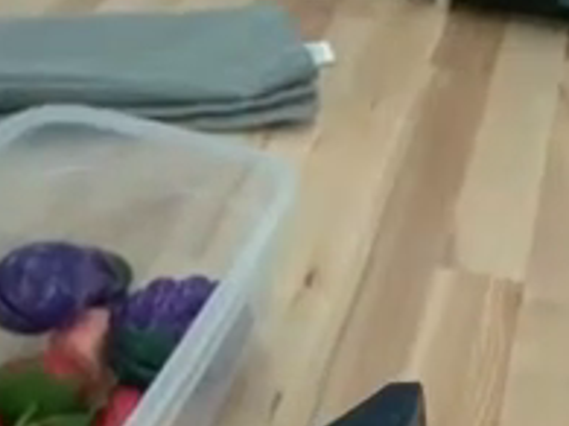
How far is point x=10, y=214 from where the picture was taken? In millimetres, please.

Its depth is about 420mm.

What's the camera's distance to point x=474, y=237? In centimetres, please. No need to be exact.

Its depth is about 49cm.

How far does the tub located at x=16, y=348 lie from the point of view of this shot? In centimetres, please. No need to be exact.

41cm, roughly.

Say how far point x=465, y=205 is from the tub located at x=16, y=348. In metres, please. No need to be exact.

It's about 0.24m.

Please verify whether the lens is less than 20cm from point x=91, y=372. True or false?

False

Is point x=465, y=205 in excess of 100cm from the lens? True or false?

False

